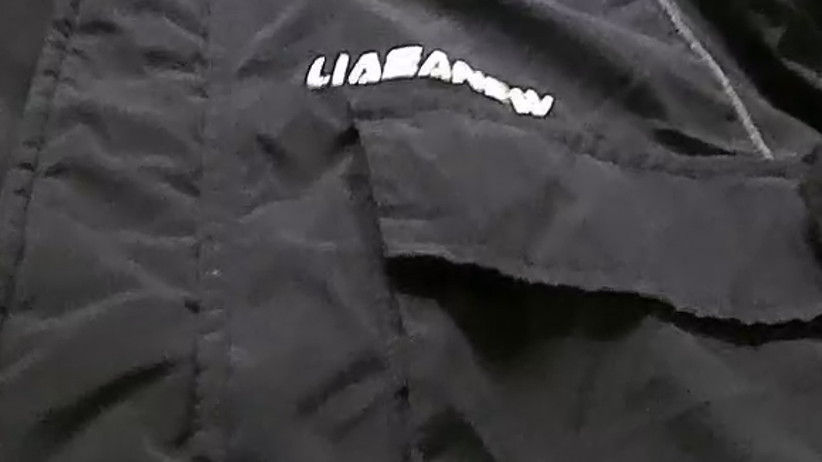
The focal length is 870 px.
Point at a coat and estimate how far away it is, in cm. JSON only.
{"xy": [148, 70], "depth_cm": 22.5}
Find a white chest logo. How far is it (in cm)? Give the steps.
Pixel: (407, 63)
Edges: (312, 61), (516, 86)
Apparent span = sqrt((516 - 312)^2 + (86 - 61)^2) = 206 px
True span ≈ 6.0 cm
Depth = focal length * true span / apparent span = 870 * 6.0 / 206 = 25.3 cm
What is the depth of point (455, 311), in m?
0.187
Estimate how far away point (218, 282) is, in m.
0.181
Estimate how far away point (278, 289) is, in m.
0.183
